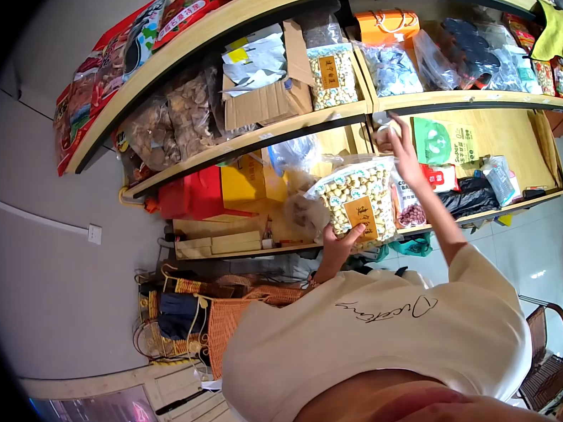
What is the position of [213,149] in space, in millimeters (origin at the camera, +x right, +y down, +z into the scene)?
(-234, -205, 695)

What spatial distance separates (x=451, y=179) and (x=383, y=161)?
65.8 cm

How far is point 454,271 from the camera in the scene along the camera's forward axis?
31.4cm

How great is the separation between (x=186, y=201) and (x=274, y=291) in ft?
1.821

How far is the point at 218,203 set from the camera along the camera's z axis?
2.815ft

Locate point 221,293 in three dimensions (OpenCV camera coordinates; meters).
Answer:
(-0.335, 0.444, 1.105)

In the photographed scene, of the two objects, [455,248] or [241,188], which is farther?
[241,188]

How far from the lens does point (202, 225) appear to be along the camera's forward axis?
1.207 meters

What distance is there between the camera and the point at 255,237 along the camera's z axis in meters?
1.041

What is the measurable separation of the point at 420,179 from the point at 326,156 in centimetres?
60.7

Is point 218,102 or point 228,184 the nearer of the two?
point 218,102

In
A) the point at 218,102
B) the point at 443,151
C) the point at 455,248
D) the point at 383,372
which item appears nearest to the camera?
the point at 383,372

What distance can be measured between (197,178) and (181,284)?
48.8 cm

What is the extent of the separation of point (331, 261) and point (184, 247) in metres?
1.026

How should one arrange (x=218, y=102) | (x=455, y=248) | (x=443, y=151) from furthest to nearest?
(x=443, y=151) → (x=218, y=102) → (x=455, y=248)

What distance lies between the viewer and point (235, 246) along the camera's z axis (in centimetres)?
107.4

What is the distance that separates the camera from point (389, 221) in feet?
1.256

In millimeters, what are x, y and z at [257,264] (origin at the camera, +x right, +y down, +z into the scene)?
(-197, 418, 1682)

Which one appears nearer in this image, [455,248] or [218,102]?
[455,248]

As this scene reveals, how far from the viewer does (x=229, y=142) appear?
67.1 centimetres

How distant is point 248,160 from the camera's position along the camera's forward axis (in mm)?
785

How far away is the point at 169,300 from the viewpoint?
83.5 centimetres

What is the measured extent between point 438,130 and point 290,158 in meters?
0.695
